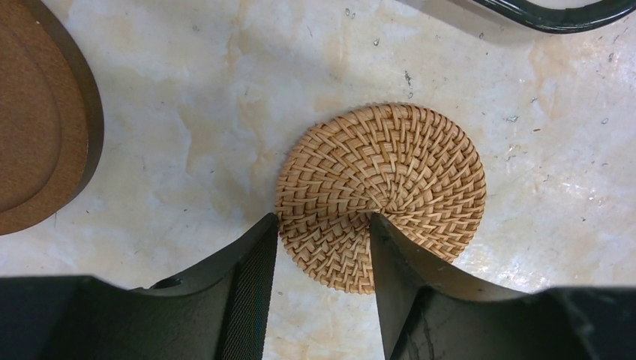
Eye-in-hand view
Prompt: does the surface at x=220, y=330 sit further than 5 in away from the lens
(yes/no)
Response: No

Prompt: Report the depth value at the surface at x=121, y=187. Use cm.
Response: It's about 14.1 cm away.

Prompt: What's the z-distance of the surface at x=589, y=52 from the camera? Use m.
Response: Roughly 0.137 m.

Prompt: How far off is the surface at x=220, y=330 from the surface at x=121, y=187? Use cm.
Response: I get 10.6 cm.

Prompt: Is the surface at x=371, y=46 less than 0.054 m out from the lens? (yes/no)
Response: No

